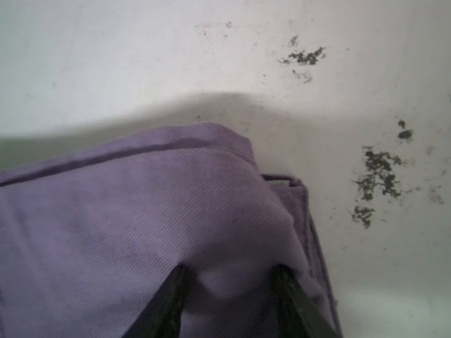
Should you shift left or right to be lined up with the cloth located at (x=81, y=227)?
Left
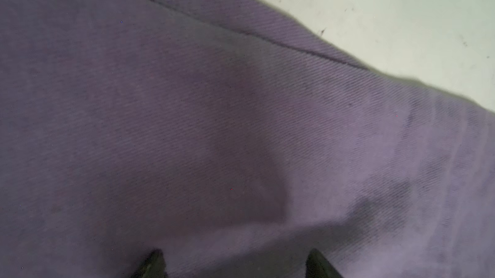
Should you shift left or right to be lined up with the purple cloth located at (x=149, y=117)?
Left
